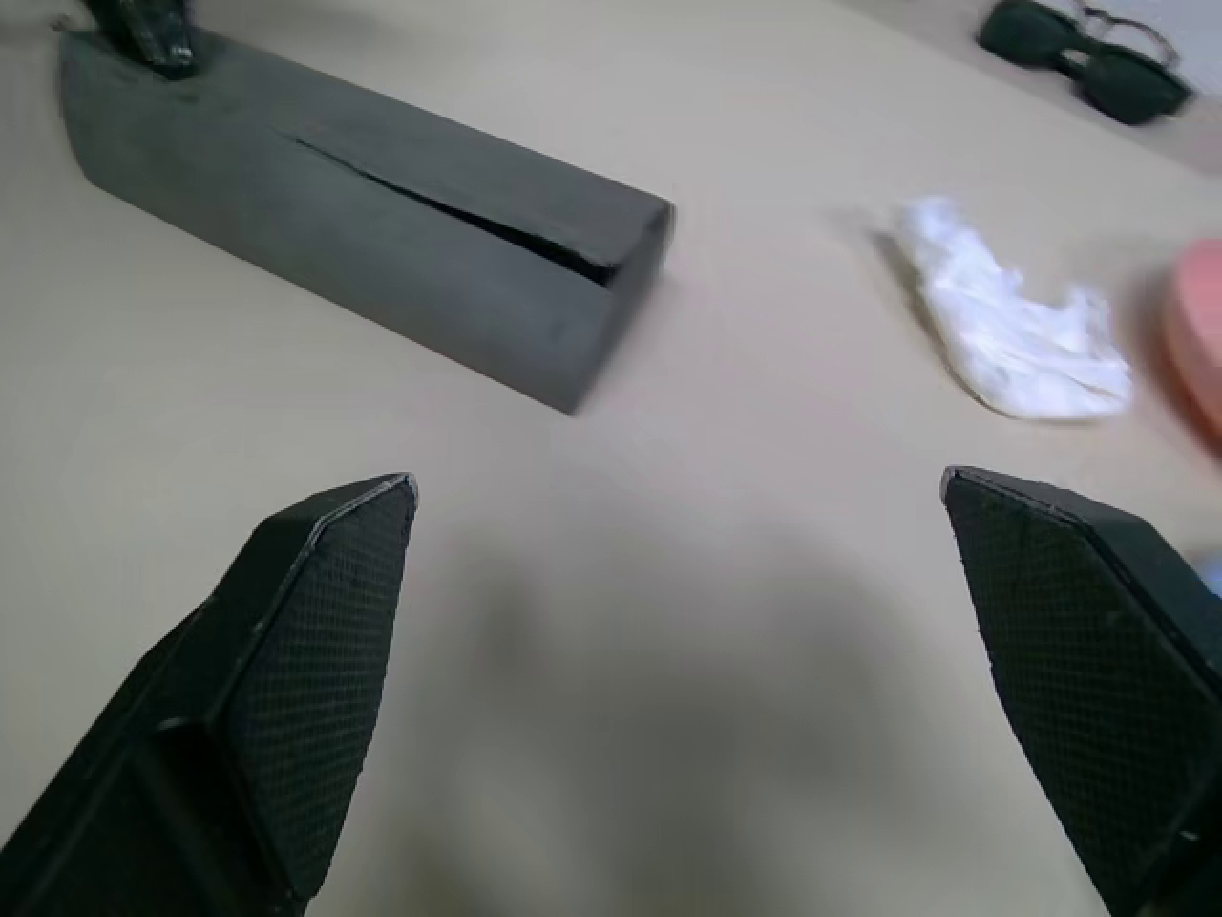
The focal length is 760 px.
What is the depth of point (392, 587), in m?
0.093
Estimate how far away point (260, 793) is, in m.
0.061
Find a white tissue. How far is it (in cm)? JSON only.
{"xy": [1037, 362], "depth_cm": 24.4}
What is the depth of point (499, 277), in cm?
18.1
